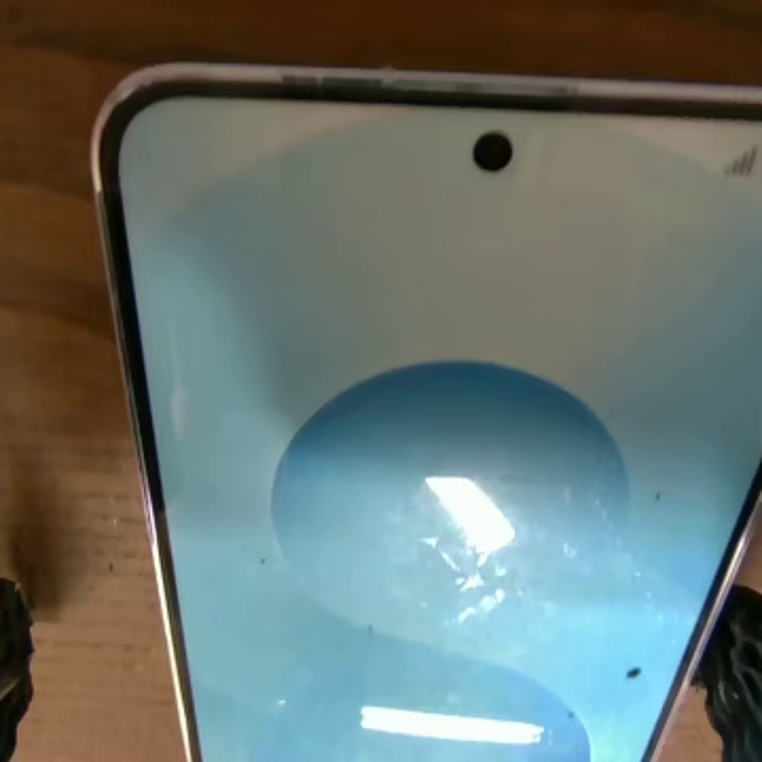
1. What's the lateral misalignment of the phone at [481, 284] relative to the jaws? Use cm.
Should be 1.2 cm to the right.
